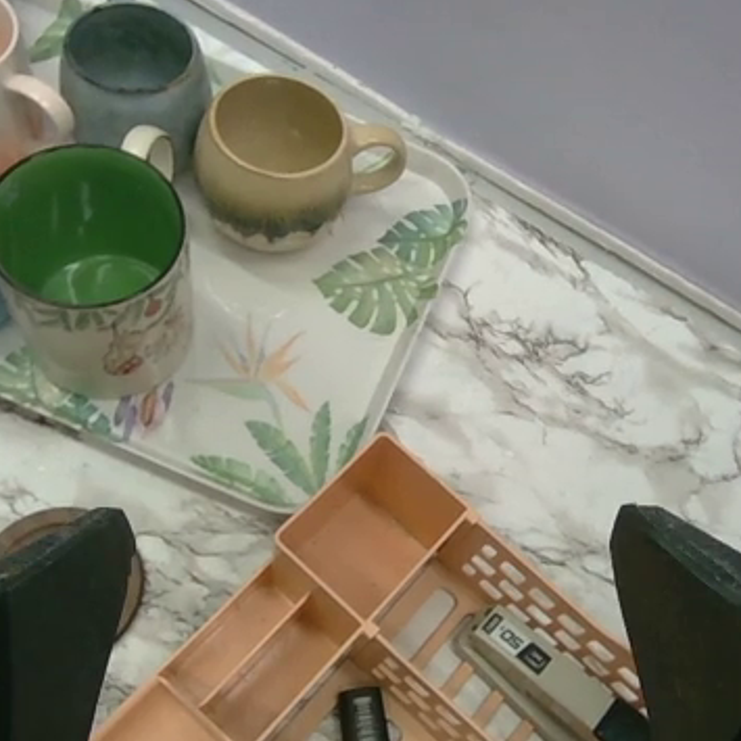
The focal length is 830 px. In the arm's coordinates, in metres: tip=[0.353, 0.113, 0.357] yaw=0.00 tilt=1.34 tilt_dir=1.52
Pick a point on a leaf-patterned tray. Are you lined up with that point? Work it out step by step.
Leaf-patterned tray: pixel (287, 378)
Going straight down, the gripper lands at: (283, 707)
Error right in the picture ≈ -0.004 m
Error up in the picture ≈ 0.211 m
Picture right, in the arm's axes = (cos(yaw), sin(yaw)) = (cos(0.00), sin(0.00)) = (1.000, 0.000)
Picture up, in the arm's axes = (-sin(yaw), cos(yaw)) = (0.000, 1.000)
Move = error right × picture right + error up × picture up = -0.004 × (1.000, 0.000) + 0.211 × (0.000, 1.000) = (-0.004, 0.211) m
Target = tip + move = (0.353, 0.113) + (-0.004, 0.211) = (0.349, 0.324) m
Distance to move = √((-0.004)² + 0.211²) = 0.211 m
Lined up (within 0.02 m)? 0.211 ≥ 0.02, so no
